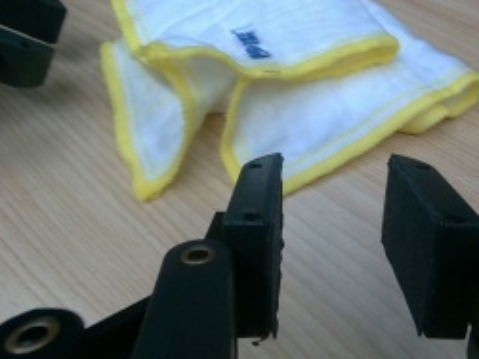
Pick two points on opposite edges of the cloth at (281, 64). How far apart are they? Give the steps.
True size ~ 16.0 cm
Edges: (114, 123), (399, 24)
Apparent size = sqrt((399 - 114)**2 + (123 - 24)**2) = 302 px
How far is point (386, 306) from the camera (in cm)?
15.4
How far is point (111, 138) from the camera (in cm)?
20.6
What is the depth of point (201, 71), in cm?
17.6
